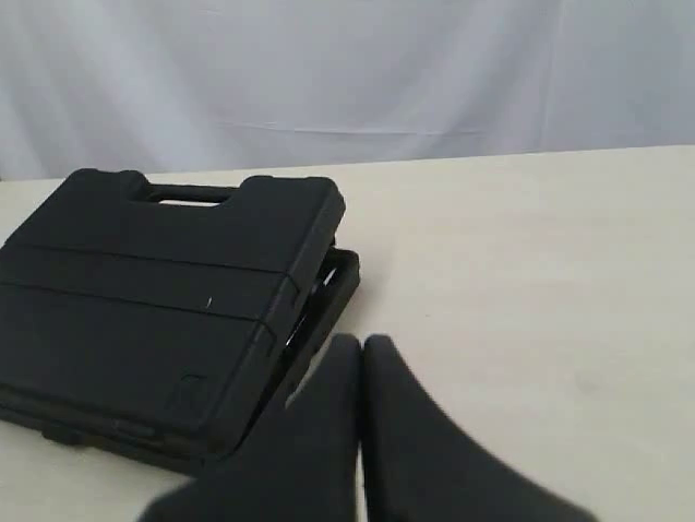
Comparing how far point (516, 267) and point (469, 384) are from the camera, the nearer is point (469, 384).
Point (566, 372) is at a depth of 351 mm.
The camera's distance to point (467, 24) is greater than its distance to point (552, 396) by 601 mm.
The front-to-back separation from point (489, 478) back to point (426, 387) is 291 mm.
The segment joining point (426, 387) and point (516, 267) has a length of 151 mm.
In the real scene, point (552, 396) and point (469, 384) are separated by 50 mm, point to point.
